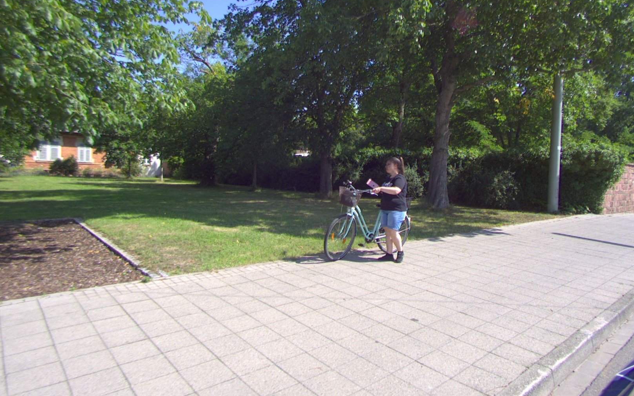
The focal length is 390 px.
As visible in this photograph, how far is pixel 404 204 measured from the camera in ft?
50.5

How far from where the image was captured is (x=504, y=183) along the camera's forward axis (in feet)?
48.2

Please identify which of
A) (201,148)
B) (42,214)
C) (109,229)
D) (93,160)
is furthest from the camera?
(93,160)

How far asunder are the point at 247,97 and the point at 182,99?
7945mm

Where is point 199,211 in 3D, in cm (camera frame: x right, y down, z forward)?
(-325, 36, 1080)

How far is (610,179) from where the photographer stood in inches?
547

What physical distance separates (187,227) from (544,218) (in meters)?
10.1

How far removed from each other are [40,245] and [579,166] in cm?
1593

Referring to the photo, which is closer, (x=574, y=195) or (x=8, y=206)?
(x=8, y=206)

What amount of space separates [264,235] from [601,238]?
757 cm

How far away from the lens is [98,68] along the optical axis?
4717 millimetres

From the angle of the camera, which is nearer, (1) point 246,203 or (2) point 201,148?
(1) point 246,203

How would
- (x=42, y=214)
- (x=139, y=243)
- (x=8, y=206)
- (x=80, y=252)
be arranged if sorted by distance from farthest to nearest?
(x=8, y=206) > (x=42, y=214) > (x=139, y=243) > (x=80, y=252)

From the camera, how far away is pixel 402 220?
34.2 ft

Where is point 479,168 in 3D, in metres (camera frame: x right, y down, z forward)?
(6.93, -1.25, 16.69)

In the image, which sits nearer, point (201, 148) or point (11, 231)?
point (11, 231)

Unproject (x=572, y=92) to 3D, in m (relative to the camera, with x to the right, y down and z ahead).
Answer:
(9.91, -3.96, 15.00)

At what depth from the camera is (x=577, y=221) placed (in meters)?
11.5

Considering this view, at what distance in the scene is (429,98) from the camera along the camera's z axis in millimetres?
12354

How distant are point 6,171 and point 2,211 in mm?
34530

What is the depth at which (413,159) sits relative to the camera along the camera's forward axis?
19196mm

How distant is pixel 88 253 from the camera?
5831 millimetres

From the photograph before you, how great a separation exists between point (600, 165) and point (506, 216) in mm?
4462
